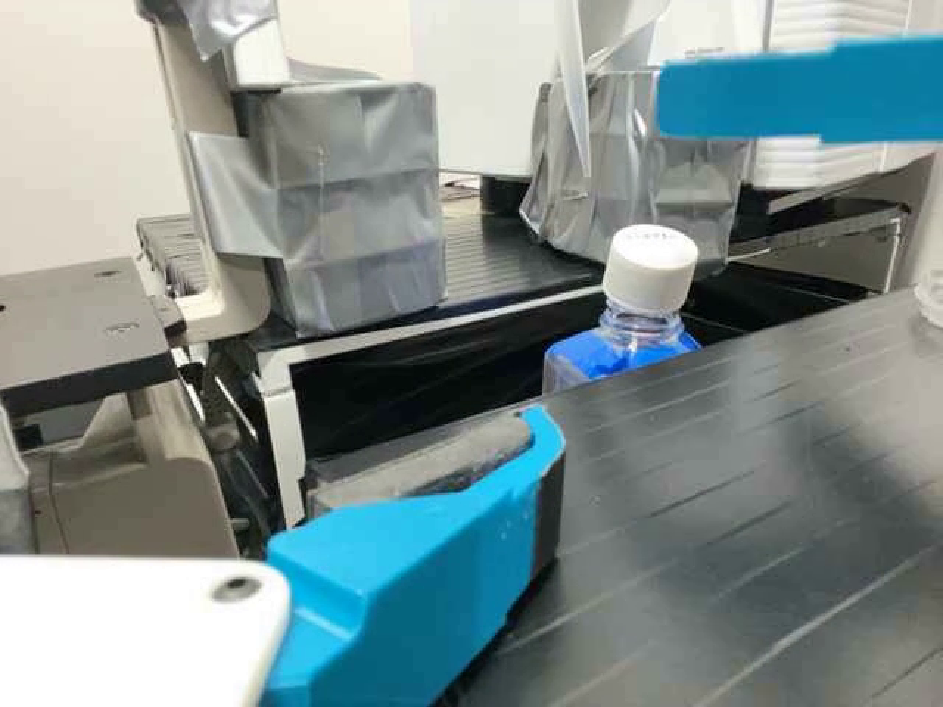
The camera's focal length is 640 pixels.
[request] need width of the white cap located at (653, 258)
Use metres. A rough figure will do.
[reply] ~0.04 meters
